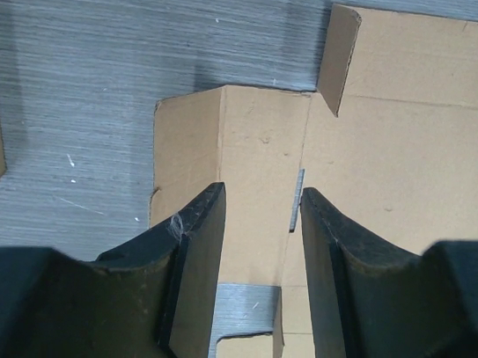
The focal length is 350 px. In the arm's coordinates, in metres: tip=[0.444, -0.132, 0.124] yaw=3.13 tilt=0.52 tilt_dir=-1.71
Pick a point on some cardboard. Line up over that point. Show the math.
Cardboard: pixel (429, 156)
Spot straight below the gripper: (250, 117)
Error right in the image ≈ 0.140 m
Error up in the image ≈ -0.031 m
Image right, in the arm's axes = (cos(yaw), sin(yaw)) = (cos(3.13), sin(3.13)) = (-1.000, 0.012)
Image up, in the arm's axes = (-sin(yaw), cos(yaw)) = (-0.012, -1.000)
Move = error right × image right + error up × image up = 0.140 × (-1.000, 0.012) + (-0.031) × (-0.012, -1.000) = (-0.140, 0.033) m
Target = tip + move = (0.444, -0.132) + (-0.140, 0.033) = (0.304, -0.099) m
Length of the move = √((-0.140)² + 0.033²) = 0.144 m
Already lined up (within 0.02 m)? 0.144 ≥ 0.02, so no
